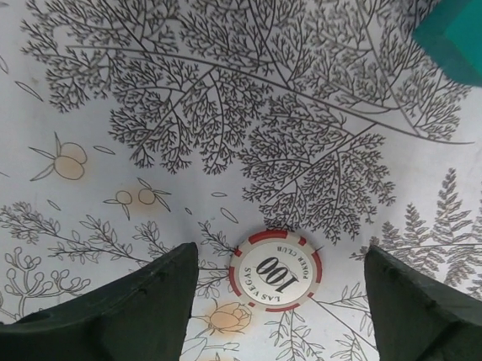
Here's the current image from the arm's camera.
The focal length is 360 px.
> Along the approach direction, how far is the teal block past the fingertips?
2.1 cm
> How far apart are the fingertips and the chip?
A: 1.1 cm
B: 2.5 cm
A
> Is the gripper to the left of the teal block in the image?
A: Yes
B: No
A
